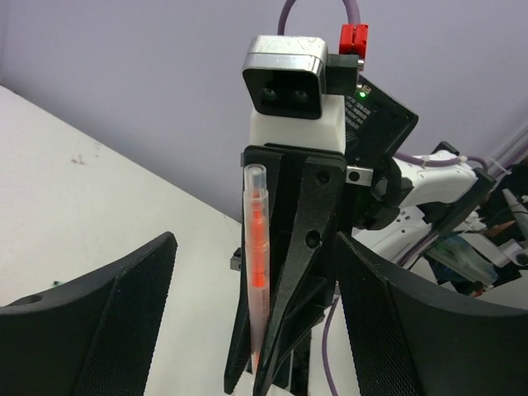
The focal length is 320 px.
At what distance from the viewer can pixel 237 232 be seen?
750 millimetres

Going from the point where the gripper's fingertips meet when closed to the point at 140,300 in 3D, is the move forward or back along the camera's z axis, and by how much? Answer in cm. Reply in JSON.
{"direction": "back", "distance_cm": 4.0}

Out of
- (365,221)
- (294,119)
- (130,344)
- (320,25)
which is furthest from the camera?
(320,25)

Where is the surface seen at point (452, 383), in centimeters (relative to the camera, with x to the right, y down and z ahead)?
(3.5, 3.5, 6.1)

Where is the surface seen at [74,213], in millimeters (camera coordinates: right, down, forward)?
(-335, 23, 547)

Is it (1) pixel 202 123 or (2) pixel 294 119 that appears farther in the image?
(1) pixel 202 123

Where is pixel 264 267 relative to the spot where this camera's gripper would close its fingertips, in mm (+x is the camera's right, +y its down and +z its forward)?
(6, 7, 1)

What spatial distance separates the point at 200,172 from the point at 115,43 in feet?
1.066

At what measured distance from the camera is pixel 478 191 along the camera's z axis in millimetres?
433

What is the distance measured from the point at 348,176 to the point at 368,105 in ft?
0.254

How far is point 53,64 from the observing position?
71.1 cm

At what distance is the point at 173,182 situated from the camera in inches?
31.64

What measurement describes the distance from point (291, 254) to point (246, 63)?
99 mm

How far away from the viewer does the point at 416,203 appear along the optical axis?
1.247 ft

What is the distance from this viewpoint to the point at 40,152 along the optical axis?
61.2cm

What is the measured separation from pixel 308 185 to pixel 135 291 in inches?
3.97

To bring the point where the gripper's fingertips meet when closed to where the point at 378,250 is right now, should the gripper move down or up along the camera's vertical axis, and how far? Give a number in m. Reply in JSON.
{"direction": "down", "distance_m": 0.051}

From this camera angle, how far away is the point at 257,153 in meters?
0.180

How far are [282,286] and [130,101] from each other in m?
0.699

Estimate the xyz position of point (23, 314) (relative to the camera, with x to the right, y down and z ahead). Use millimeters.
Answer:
(-46, 22, 60)

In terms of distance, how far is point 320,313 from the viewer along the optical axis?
198 mm

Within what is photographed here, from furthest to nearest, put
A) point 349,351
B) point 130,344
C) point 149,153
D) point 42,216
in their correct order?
1. point 149,153
2. point 349,351
3. point 42,216
4. point 130,344

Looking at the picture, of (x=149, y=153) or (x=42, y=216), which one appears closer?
(x=42, y=216)

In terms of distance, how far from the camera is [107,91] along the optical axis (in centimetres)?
72.1

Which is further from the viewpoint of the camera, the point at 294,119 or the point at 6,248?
the point at 6,248

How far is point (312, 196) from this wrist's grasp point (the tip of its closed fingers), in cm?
4.7
